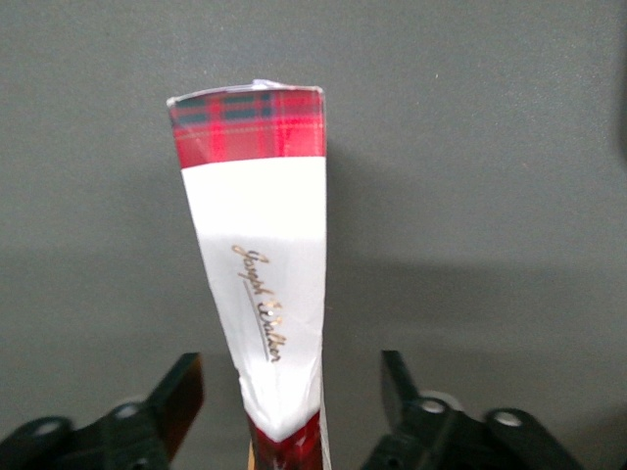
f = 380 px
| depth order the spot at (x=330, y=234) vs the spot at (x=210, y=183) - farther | the spot at (x=330, y=234) |
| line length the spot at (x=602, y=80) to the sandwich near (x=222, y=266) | can't see any sandwich |
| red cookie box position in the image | (x=257, y=264) |
